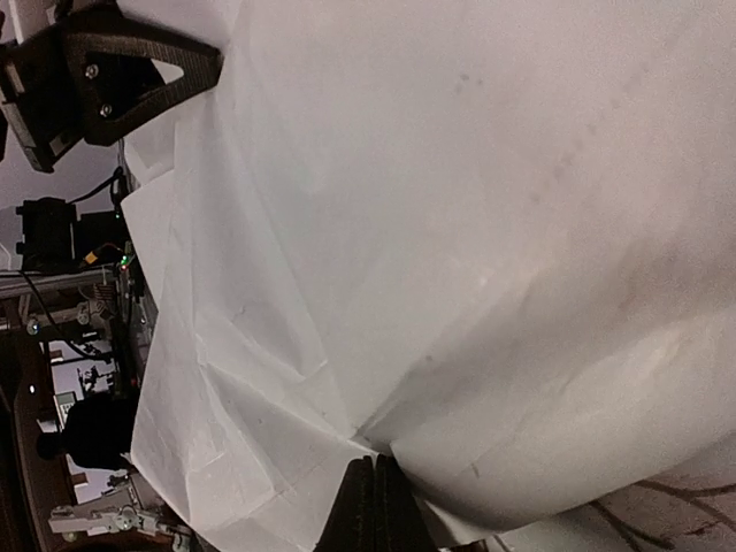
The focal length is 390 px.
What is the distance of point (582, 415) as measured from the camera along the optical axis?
2.13 inches

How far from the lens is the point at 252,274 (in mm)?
132

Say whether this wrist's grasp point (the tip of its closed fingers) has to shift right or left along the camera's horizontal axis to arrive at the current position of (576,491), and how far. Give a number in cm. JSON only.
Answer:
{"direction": "right", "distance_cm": 3.4}

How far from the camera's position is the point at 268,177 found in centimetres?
11.8

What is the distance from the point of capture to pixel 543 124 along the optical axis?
5.4cm

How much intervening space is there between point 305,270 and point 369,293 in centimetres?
2.8

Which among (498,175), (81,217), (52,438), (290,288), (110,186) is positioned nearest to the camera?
(498,175)

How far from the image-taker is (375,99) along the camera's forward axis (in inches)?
3.17

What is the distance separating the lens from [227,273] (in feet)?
0.474

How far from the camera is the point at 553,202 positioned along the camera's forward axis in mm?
55

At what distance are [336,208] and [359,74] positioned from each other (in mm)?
33

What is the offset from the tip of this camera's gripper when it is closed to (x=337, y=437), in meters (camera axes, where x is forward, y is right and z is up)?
(0.015, -0.011, 0.004)

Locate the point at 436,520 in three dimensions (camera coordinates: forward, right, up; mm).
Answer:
(82, 16, -60)

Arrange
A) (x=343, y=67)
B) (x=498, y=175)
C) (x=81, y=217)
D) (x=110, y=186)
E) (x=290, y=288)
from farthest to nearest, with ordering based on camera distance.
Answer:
(x=110, y=186) → (x=81, y=217) → (x=290, y=288) → (x=343, y=67) → (x=498, y=175)

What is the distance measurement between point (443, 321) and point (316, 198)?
50 millimetres

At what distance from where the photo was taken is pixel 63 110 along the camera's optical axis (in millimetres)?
135

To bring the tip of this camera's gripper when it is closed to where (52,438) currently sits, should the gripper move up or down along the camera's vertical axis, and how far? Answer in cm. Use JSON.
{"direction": "down", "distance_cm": 121.8}

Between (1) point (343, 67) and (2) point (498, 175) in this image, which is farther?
(1) point (343, 67)

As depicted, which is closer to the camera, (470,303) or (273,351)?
(470,303)

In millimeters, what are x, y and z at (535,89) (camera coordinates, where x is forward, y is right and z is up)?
(54, 26, 29)

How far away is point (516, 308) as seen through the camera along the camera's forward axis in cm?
6.1

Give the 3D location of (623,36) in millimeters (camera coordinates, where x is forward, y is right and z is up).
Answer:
(41, 36, 34)

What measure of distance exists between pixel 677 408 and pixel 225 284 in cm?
14.6

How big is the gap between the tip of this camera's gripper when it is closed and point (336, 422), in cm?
2.1

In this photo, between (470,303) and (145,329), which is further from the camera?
(145,329)

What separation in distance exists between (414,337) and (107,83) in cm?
17.1
